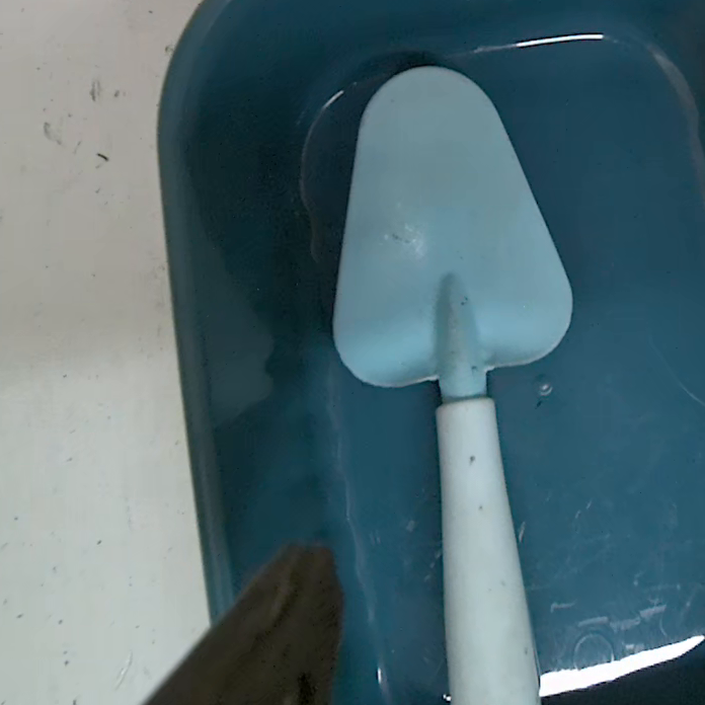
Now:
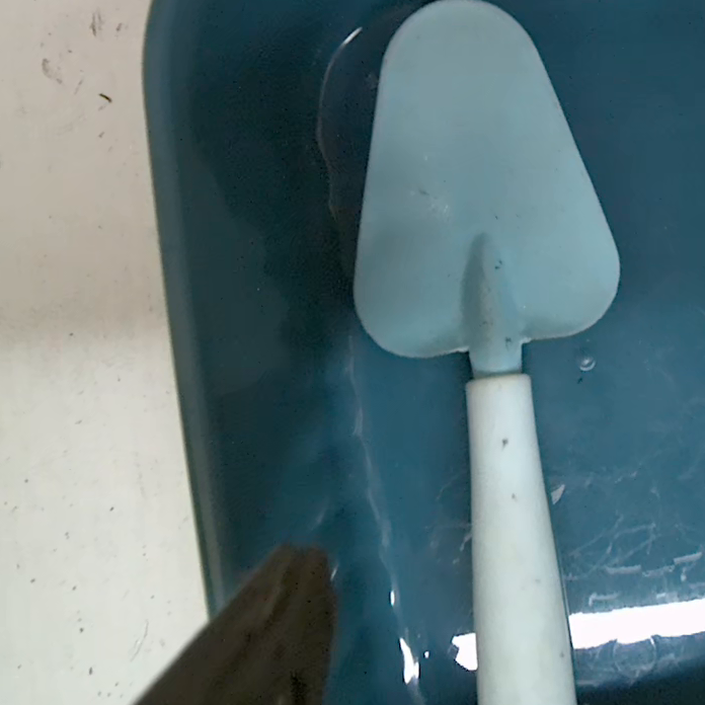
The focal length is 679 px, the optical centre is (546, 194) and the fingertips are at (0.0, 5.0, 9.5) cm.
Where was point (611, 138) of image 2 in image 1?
[562, 186]
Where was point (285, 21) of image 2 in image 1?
[274, 88]
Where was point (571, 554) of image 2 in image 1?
[534, 566]
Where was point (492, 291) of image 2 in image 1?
[459, 324]
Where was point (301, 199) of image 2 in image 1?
[285, 245]
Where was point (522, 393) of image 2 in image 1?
[487, 415]
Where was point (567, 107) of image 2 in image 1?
[524, 160]
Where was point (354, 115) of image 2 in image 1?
[334, 170]
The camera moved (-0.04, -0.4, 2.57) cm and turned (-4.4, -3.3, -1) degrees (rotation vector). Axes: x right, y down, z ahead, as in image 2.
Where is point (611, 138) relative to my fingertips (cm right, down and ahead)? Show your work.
Same point in image 1: (562, 186)
Lens distortion: small
Without the rotation = (562, 186) rotated by (4.4, 3.3, 1) degrees = (602, 134)
Shift in x = 602 - 611 = -9 px, too small to triangulate
Depth: about 20.1 cm
Right of the camera = (x - centre x) * depth / focal length = (611 - 546) * 20.1 / 679 = 1.9 cm
Down from the camera = (y - centre y) * depth / focal length = (138 - 194) * 20.1 / 679 = -1.7 cm
From the fingertips = (right, down, depth) - fingertips = (1.9, -1.7, 20.1) - (0.0, 5.0, 9.5) = (1.9, -6.7, 10.6) cm
Between the fingers? no
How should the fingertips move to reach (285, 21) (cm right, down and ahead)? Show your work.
Same point in image 1: (274, 88)
Lens distortion: small
Without the rotation = (274, 88) rotated by (4.4, 3.3, 1) degrees = (317, 32)
Shift in x = 317 - 285 = 32 px
Pixels from centre = 317 - 546 = -229 px
Depth = (focal length * move right - pixels from centre * move ahead) / shift = (679 * (-0.04) - (-229) * 2.57) / 32 = (-27.16 - (-588.53)) / 32 = 561.37 / 32 = 17.5 cm
Right of the camera: about -6.8 cm
Down from the camera: about -4.2 cm
From the fingertips = (right, down, depth) - fingertips = (-6.8, -4.2, 17.5) - (0.0, 5.0, 9.5) = (-6.8, -9.2, 8.0) cm
Between the fingers? no
